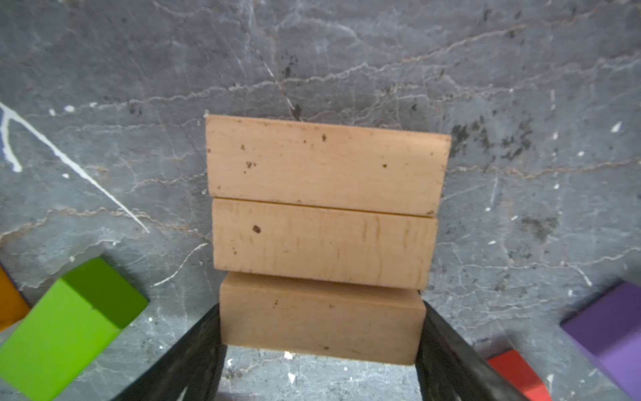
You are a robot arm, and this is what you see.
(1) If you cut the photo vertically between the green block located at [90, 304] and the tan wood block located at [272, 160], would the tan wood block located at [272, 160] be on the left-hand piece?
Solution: no
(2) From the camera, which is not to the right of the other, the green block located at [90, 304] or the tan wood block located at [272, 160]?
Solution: the green block
